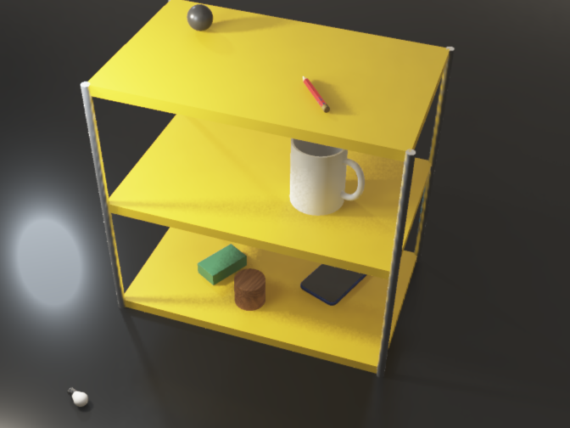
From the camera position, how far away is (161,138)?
1417 mm

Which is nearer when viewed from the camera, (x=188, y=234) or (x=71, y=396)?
(x=71, y=396)

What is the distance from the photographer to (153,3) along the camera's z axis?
2298mm

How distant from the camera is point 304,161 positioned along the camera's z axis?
3.974ft

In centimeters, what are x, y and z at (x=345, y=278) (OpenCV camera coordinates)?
(10.7, 11.3, 145.5)

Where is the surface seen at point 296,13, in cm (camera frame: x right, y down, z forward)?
(3.1, -55.1, 227.2)

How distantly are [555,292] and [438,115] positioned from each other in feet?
1.353

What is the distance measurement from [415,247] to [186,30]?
0.569 metres

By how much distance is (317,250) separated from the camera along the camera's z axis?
3.965 feet

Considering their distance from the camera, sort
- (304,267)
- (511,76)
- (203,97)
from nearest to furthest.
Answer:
1. (203,97)
2. (304,267)
3. (511,76)

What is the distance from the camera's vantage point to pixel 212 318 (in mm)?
1391

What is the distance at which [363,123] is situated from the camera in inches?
42.74

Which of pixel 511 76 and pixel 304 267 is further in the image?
pixel 511 76

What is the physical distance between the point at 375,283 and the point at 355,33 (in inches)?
17.48

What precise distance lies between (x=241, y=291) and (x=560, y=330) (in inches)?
21.60

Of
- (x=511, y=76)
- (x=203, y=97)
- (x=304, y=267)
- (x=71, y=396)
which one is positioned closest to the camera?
(x=203, y=97)

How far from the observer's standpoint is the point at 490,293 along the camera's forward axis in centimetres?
146.5

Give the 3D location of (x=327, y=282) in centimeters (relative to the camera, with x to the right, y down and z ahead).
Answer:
(7.5, 12.0, 144.6)

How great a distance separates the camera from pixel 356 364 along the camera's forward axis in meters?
1.329

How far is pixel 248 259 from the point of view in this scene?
4.922 ft

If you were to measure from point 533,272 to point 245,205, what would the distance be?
1.891 feet

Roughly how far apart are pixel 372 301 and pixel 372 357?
0.125 metres

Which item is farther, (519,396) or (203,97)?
(519,396)
